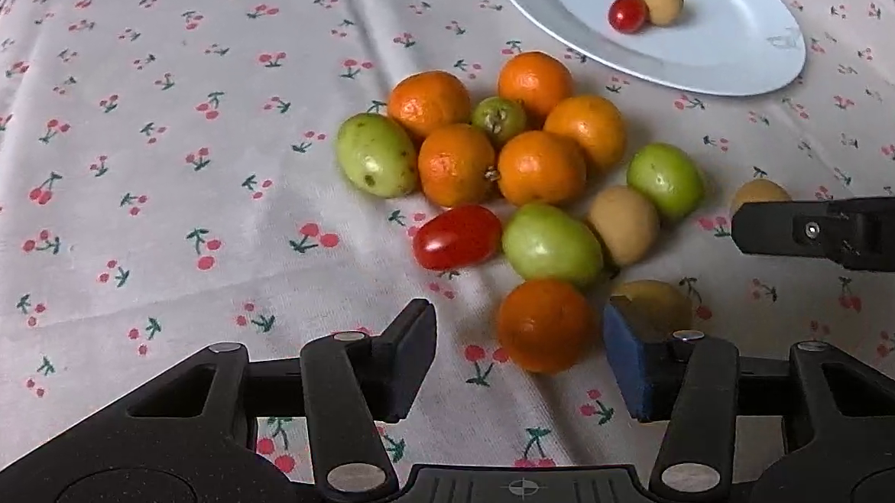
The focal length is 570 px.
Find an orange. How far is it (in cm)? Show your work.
Position in the image: (544, 324)
Endpoints: (517, 286), (574, 365)
Span in the image = sqrt((574 - 517)**2 + (365 - 286)**2) = 97 px
True span ~ 3.0 cm
Distance from the camera = focal length * true span / span in the image = 570 * 3.0 / 97 = 17.6 cm
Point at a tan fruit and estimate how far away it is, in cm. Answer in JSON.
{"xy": [663, 1], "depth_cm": 31.1}
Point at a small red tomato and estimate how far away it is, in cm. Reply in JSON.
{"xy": [628, 14], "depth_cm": 30.3}
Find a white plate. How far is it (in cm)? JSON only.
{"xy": [739, 43], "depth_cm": 33.1}
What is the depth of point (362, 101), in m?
0.248
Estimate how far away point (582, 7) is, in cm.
32.2
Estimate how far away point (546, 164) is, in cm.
20.4
